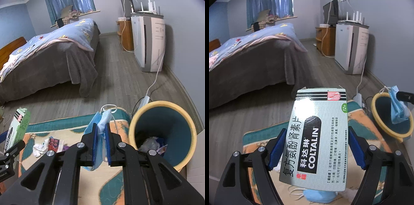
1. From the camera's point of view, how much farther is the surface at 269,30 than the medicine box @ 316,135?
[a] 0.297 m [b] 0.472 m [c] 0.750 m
[b]
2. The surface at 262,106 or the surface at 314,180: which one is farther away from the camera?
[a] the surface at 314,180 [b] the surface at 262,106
[b]
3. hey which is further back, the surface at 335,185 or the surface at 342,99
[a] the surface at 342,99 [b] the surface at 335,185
[a]
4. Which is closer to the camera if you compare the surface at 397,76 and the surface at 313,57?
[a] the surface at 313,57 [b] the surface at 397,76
[b]
